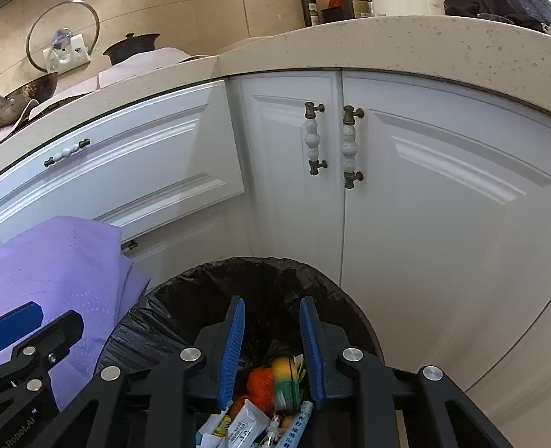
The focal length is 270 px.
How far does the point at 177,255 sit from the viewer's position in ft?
2.51

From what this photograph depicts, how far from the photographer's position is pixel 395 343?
0.43m

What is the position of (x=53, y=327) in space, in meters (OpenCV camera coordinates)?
(-0.112, 0.050, 0.090)

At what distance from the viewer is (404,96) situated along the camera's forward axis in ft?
0.80

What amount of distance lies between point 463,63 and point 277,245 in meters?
0.67

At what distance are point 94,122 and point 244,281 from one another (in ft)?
1.59

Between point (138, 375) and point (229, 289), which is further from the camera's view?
point (229, 289)

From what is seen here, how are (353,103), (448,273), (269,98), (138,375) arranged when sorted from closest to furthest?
(138,375) < (448,273) < (353,103) < (269,98)

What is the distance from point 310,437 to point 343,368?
214 millimetres

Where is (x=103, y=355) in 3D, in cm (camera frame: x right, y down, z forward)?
(-18.2, 13.5, 21.1)

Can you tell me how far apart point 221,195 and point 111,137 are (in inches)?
12.99

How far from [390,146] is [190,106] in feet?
1.49

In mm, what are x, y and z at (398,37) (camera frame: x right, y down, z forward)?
(117, -181, 188)

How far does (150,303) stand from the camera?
270 mm

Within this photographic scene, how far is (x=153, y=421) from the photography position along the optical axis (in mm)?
43

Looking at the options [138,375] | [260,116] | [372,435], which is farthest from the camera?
[260,116]

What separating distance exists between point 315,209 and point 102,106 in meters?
0.53

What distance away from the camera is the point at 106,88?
0.45 m

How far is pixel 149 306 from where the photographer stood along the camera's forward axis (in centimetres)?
26.8

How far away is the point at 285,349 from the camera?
304 mm

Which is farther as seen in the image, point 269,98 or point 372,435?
point 269,98

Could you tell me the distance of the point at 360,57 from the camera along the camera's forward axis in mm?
242
